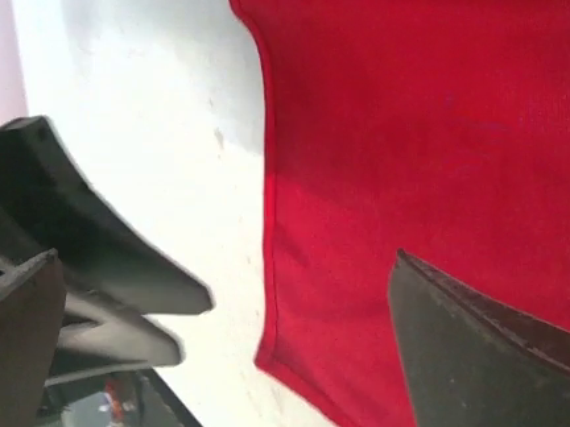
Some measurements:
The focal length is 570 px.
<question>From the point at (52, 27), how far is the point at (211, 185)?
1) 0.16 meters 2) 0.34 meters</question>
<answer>2) 0.34 meters</answer>
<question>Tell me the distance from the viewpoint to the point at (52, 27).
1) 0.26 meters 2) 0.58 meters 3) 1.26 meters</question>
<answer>2) 0.58 meters</answer>
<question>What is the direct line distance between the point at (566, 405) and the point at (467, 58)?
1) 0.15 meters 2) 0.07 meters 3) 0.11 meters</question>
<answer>1) 0.15 meters</answer>
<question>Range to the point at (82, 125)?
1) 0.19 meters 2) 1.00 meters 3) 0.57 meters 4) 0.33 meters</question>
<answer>3) 0.57 meters</answer>
